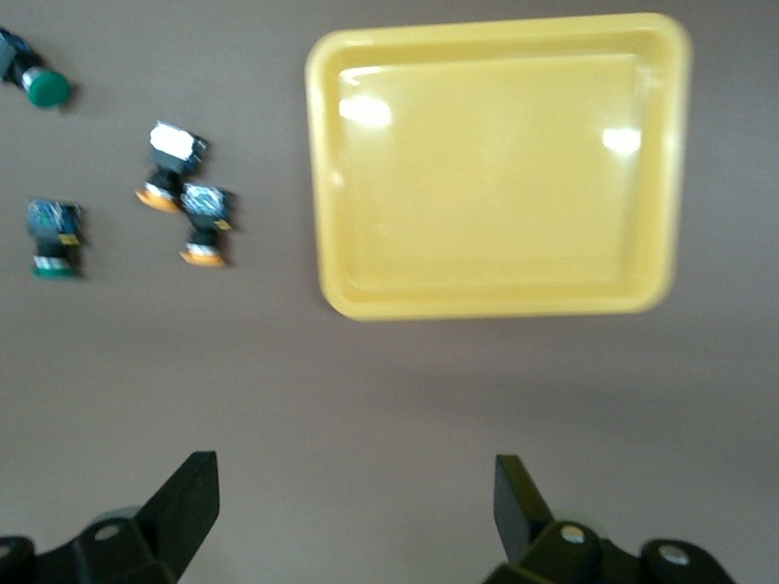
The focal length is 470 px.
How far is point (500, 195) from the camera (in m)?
0.46
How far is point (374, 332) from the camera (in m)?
0.50
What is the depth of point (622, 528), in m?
0.53
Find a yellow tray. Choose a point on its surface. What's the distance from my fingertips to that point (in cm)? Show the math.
Where the fingertips would meet: at (361, 465), depth ≈ 16.4 cm
Yellow tray: at (496, 161), depth ≈ 45.7 cm
Forward = object depth − fingertip depth = 45.7 − 16.4 = 29.3 cm
Right of the fingertips ≈ 11.1 cm
Down from the fingertips ≈ -18.9 cm
Straight-line distance = √(forward² + right² + down²) = √(29.3² + 11.1² + (-18.9)²) = 36.6 cm
